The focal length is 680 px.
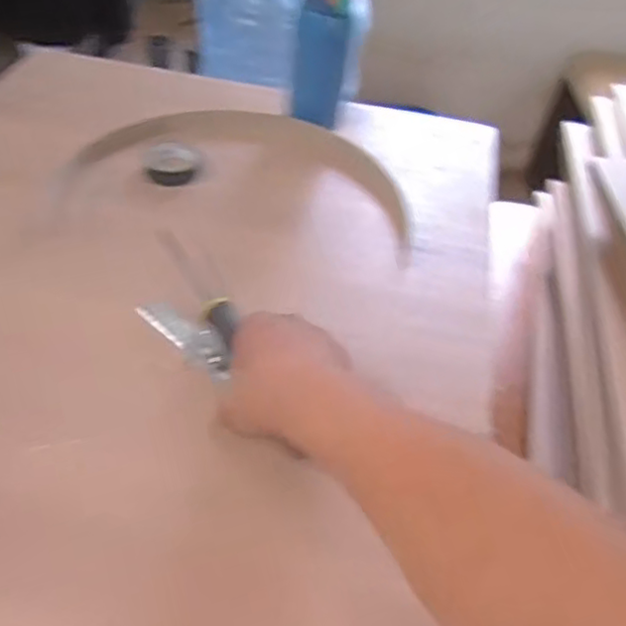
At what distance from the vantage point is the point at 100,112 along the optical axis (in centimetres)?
74.6

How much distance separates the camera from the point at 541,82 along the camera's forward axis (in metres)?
1.949

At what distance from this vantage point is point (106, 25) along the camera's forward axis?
3.873 feet

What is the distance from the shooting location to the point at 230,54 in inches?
41.11

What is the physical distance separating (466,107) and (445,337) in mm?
1601

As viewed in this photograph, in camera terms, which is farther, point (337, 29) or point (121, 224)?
point (337, 29)

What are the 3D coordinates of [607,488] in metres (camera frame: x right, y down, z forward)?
(0.281, 0.167, 0.655)

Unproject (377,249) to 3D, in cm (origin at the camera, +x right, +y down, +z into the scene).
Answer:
(6.2, -6.1, 65.3)

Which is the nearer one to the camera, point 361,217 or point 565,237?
point 361,217

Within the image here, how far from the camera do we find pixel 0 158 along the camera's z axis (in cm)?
65.9

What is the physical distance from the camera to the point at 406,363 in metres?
0.579

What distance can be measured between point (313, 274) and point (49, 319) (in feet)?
0.767

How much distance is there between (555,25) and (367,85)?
53.4cm

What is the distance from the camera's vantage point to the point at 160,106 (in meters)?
0.766

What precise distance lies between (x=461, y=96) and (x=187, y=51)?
1007mm

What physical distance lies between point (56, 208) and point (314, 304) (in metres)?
0.256

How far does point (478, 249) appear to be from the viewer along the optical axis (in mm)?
652

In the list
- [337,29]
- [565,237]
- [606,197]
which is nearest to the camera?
[337,29]

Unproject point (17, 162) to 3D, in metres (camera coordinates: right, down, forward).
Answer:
(-0.288, -0.147, 0.658)

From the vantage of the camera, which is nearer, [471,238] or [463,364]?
[463,364]

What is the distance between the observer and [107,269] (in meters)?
0.609

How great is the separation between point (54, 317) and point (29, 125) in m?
0.265

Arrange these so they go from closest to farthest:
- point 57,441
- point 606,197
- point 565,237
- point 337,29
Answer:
point 57,441 < point 337,29 < point 606,197 < point 565,237
